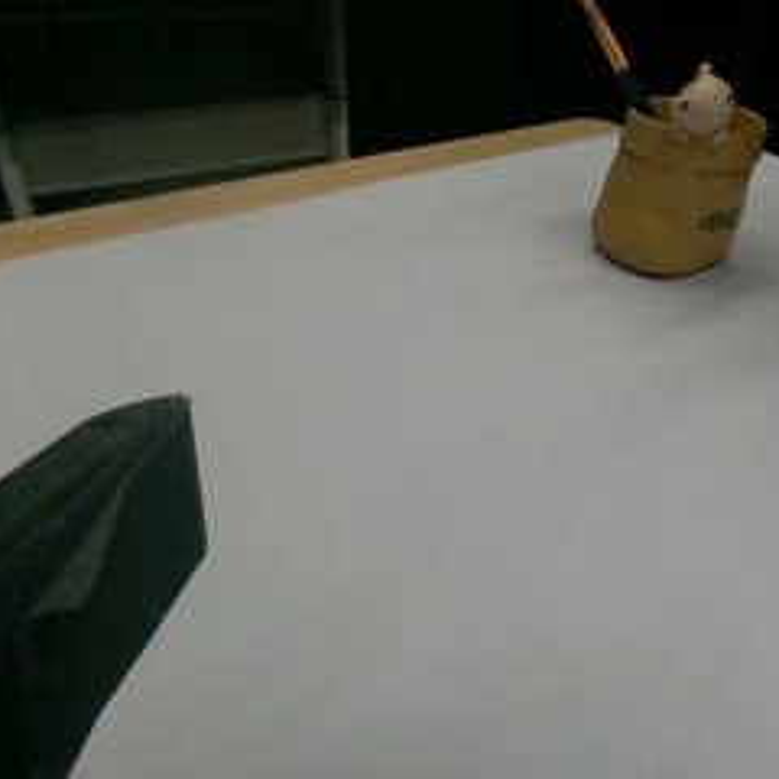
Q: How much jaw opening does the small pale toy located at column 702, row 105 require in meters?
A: 0.029 metres.
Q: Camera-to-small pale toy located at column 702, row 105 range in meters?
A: 0.325 metres.
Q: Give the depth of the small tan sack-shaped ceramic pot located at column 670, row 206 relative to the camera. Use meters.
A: 0.361 metres.
